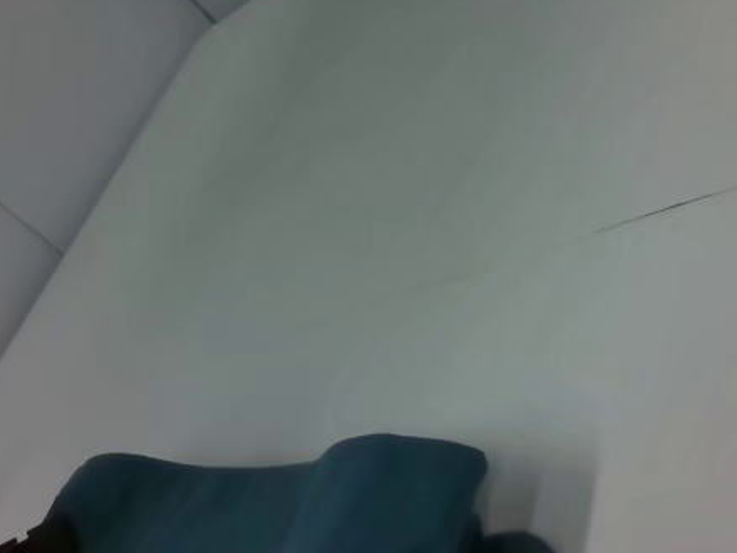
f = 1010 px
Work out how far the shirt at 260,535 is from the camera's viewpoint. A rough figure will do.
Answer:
Approximately 485 mm.
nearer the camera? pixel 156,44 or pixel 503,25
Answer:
Pixel 503,25 is closest.
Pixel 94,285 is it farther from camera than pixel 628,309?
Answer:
yep
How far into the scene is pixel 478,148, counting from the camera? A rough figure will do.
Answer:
About 579 mm.
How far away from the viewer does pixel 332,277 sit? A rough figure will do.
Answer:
It's 600 mm away.
